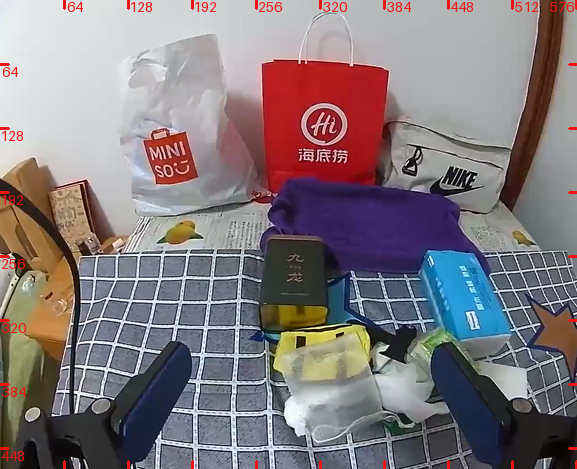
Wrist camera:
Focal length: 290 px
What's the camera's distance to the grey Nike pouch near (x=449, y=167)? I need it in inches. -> 20.7 inches
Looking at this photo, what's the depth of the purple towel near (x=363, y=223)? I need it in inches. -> 20.2 inches
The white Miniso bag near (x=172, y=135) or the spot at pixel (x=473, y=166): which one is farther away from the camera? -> The spot at pixel (x=473, y=166)
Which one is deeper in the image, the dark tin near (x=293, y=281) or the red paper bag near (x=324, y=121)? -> The red paper bag
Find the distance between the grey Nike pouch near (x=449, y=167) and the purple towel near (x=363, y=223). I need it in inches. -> 9.3 inches
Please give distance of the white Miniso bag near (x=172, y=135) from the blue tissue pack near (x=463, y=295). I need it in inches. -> 19.2 inches
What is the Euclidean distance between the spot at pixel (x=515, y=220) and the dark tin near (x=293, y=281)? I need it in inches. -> 25.1 inches
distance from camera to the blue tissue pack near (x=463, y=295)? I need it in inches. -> 12.2 inches
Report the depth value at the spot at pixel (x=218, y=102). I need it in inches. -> 16.6 inches
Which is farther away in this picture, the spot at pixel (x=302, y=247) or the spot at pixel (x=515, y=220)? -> The spot at pixel (x=515, y=220)
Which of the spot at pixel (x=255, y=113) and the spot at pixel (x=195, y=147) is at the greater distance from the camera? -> The spot at pixel (x=255, y=113)
